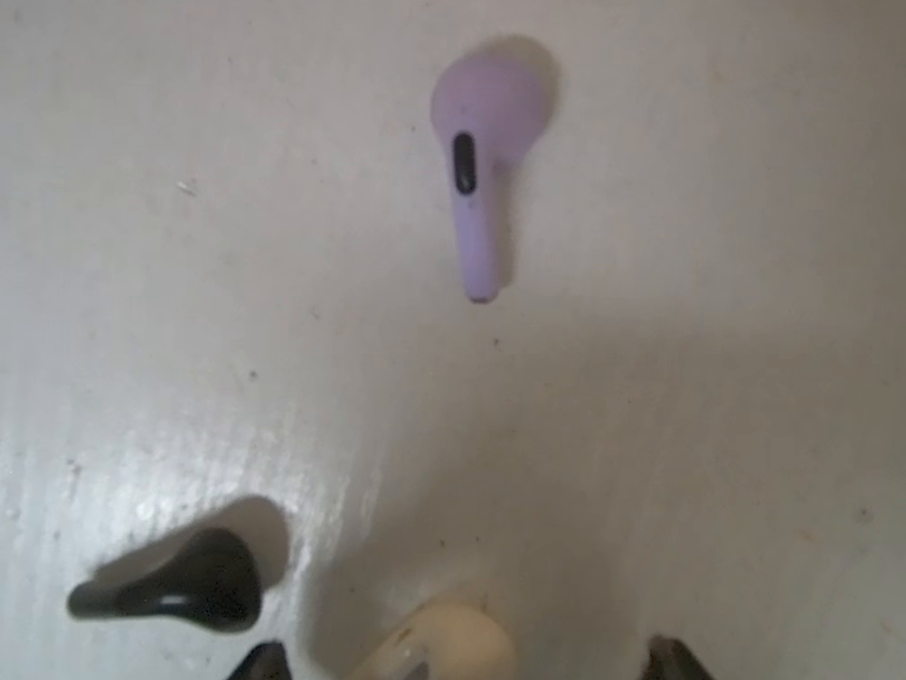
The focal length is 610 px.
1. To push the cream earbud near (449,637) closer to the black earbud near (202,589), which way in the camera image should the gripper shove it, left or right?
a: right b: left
b
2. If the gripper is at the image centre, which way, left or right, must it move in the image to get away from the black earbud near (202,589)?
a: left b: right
b
